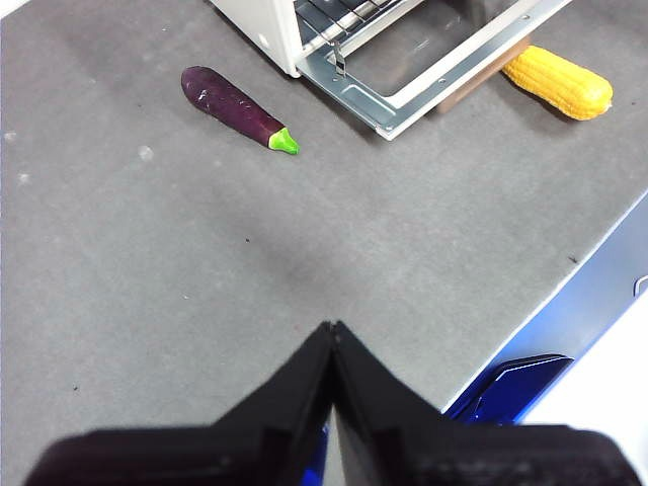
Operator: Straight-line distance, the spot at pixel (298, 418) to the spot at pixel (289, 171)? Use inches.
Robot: approximately 17.9 inches
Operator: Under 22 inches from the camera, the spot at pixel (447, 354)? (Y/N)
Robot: Y
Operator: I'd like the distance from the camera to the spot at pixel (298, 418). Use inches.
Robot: approximately 3.1 inches
